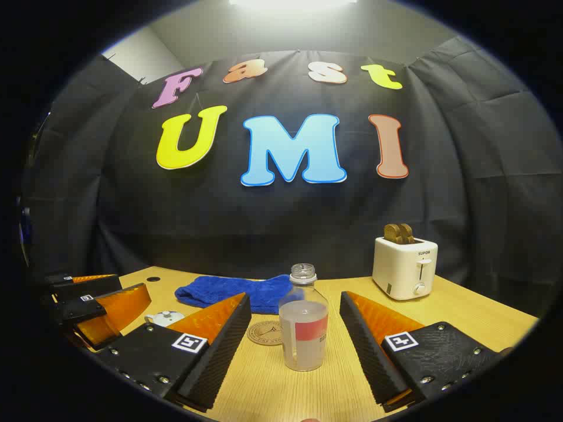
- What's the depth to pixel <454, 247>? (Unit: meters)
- 0.501 m
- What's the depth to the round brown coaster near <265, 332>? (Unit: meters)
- 0.277 m
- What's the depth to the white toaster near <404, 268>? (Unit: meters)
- 0.323 m
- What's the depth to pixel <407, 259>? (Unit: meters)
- 0.321 m
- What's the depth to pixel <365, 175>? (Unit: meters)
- 0.573 m
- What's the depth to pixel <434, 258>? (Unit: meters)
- 0.302 m
